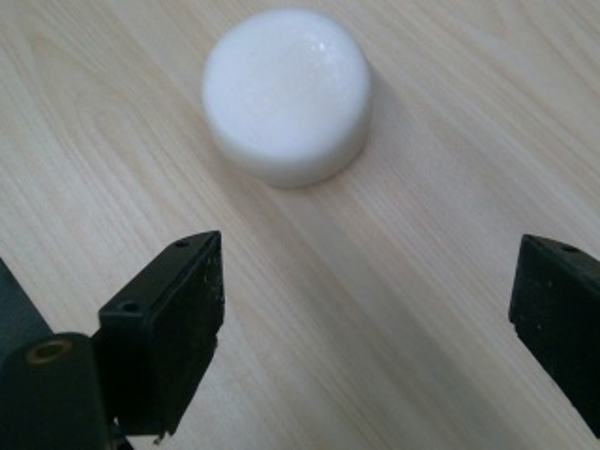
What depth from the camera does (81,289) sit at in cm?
18.0

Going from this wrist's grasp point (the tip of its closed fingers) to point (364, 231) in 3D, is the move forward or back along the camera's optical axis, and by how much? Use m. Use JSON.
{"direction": "forward", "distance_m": 0.061}

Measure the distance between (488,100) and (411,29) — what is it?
4.8 centimetres

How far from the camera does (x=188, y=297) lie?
0.260 ft

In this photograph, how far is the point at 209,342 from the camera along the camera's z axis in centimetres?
8.9

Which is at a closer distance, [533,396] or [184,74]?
[533,396]

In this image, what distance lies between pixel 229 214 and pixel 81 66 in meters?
0.101

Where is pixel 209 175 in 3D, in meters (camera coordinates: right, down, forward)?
(-0.040, -0.022, 0.182)

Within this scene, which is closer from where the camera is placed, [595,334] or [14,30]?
[595,334]

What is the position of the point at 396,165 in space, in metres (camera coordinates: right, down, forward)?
(0.042, -0.026, 0.176)

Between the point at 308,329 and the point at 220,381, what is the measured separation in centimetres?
4.2

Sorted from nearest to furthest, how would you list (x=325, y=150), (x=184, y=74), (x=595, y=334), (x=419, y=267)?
(x=595, y=334) → (x=325, y=150) → (x=419, y=267) → (x=184, y=74)

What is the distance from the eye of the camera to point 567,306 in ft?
0.246

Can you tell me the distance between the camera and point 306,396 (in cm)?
16.5

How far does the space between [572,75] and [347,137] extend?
0.115m

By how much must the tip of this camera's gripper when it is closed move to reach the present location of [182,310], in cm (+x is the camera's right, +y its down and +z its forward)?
(-3.8, 0.9, -3.5)

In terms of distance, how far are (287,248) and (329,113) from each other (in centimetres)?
6.0

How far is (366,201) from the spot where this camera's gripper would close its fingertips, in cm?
6.6

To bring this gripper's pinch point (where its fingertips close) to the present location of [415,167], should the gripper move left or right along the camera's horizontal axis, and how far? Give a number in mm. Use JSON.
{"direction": "right", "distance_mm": 34}

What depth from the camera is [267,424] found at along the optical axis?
16.5cm

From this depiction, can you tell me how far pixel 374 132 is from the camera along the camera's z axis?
0.179 meters

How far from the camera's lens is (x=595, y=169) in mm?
168

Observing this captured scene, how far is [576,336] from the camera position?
7.3cm

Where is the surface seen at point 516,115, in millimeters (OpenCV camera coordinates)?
(96, -49, 174)

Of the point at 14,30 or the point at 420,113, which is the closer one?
the point at 420,113

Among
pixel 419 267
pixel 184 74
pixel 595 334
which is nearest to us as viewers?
pixel 595 334

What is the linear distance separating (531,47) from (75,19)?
21.4cm
